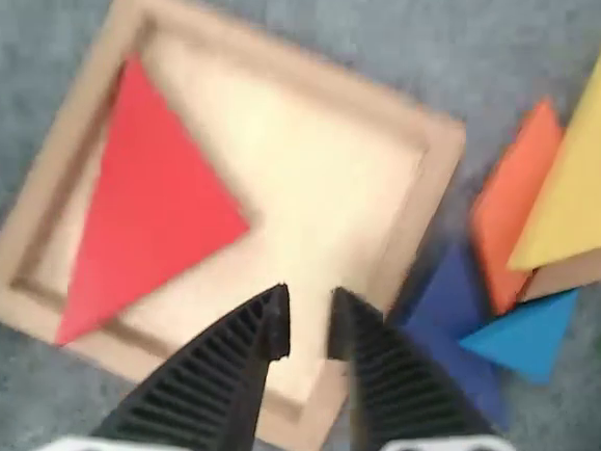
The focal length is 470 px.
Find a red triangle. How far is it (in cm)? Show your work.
Pixel: (141, 206)
Edge pixels: (91, 199), (240, 236)
Apparent size = sqrt((240 - 91)^2 + (236 - 199)^2) = 154 px
Actual size: about 5.2 cm
Depth = focal length * actual size / apparent size = 470 * 5.2 / 154 = 15.9 cm
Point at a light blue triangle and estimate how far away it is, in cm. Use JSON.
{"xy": [520, 332], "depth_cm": 15.4}
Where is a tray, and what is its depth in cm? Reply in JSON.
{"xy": [432, 180], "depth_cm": 15.8}
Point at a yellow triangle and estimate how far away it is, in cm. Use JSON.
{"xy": [597, 176], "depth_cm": 15.1}
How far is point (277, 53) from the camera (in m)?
0.159
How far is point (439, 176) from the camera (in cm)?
15.8
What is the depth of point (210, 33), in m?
0.159
